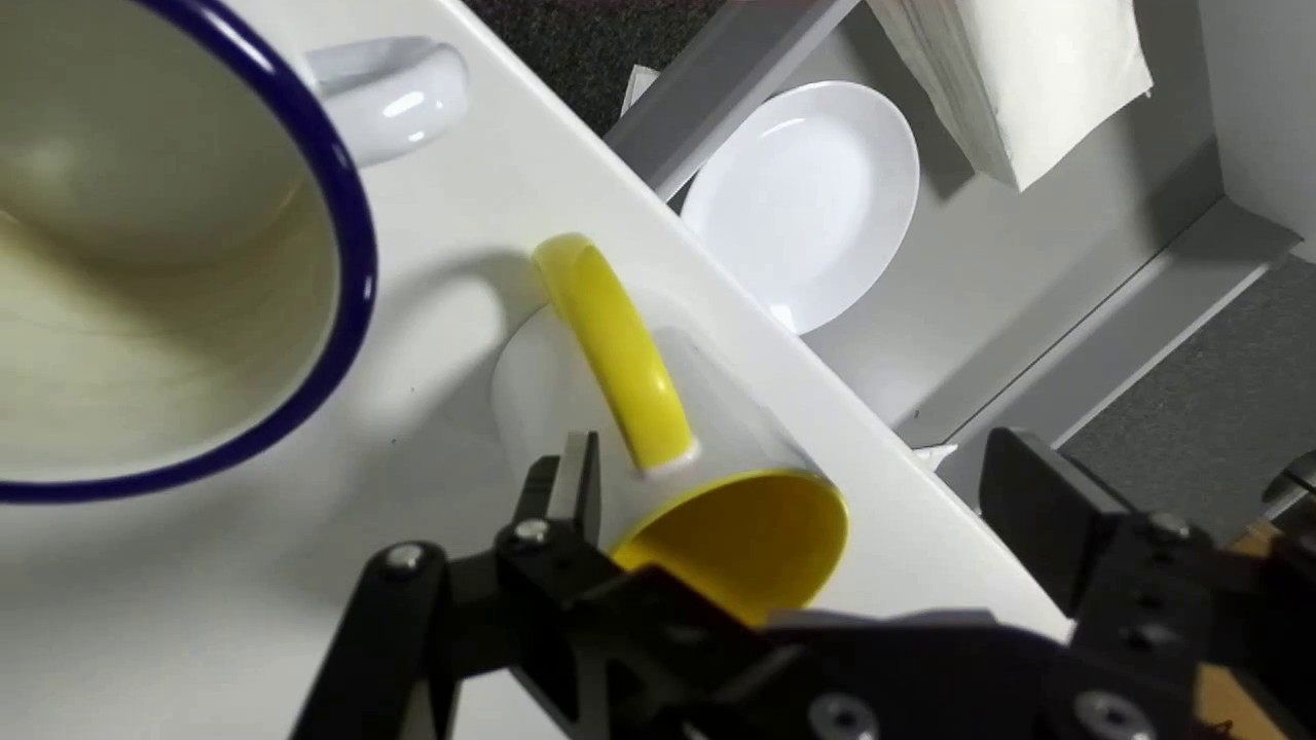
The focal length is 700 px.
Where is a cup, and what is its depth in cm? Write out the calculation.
Location: (724, 510)
Opposite edges: (519, 328), (812, 596)
Span in the image = √((812 − 519)² + (596 − 328)²) = 397 px
Real span ≈ 12.2 cm
Distance = focal length × real span ÷ span in the image = 700 × 12.2 ÷ 397 = 21.5 cm
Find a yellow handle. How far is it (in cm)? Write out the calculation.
Location: (587, 294)
Opposite edges: (588, 361), (647, 331)
Span in the image = √((647 − 588)² + (361 − 331)²) = 66 px
Real span ≈ 1.5 cm
Distance = focal length × real span ÷ span in the image = 700 × 1.5 ÷ 66 = 15.9 cm
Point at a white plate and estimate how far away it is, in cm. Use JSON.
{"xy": [797, 209], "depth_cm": 49.0}
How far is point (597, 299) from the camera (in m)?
0.164
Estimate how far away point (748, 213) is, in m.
0.477
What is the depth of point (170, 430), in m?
0.132
